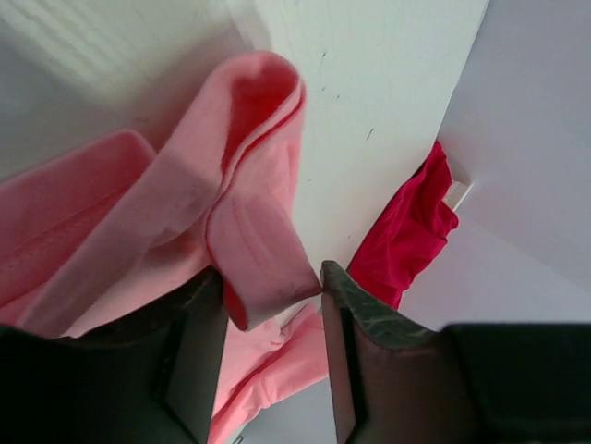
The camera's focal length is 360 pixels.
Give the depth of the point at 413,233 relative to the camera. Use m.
about 0.607 m
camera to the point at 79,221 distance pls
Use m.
about 0.097 m
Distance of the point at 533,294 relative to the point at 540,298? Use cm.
about 1.6 cm
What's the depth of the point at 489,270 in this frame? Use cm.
about 83.1 cm
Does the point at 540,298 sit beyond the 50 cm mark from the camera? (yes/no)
yes
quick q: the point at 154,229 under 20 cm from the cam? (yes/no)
yes
